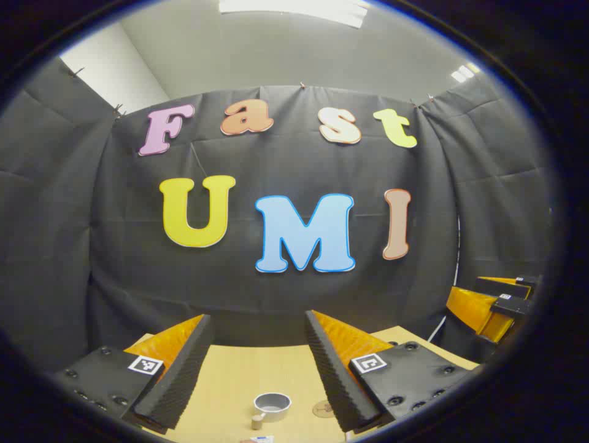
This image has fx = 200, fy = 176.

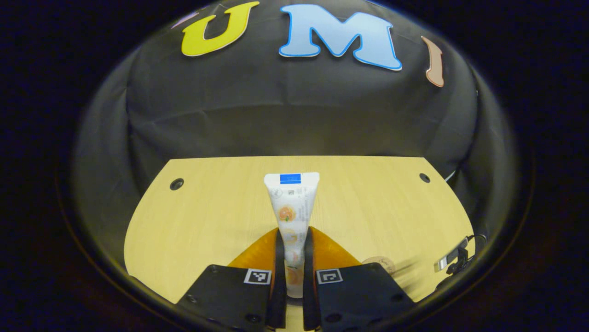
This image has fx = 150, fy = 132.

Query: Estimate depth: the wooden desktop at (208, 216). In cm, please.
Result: 30.5 centimeters
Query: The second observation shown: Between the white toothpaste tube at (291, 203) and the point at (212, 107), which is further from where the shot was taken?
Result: the point at (212, 107)
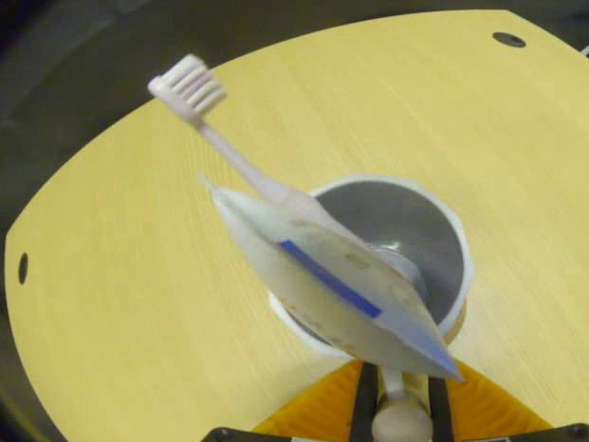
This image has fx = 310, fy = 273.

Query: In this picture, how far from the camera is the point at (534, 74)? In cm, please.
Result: 29.1 centimeters
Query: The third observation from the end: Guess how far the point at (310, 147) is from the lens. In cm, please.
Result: 80.9 centimeters
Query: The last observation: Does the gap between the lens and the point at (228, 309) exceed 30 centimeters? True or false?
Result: false
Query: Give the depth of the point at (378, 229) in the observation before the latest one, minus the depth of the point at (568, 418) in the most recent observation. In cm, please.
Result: 16.9 centimeters
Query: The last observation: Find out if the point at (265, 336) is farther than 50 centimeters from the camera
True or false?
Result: false
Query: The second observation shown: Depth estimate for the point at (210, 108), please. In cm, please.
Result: 43.7 centimeters
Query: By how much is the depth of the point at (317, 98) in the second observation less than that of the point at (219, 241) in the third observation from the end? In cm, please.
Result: 29.9 centimeters
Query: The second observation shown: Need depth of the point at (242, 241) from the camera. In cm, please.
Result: 26.4 centimeters
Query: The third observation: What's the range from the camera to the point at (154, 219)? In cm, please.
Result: 32.5 centimeters
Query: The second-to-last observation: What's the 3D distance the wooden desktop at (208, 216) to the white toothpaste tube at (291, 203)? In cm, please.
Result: 32.5 centimeters
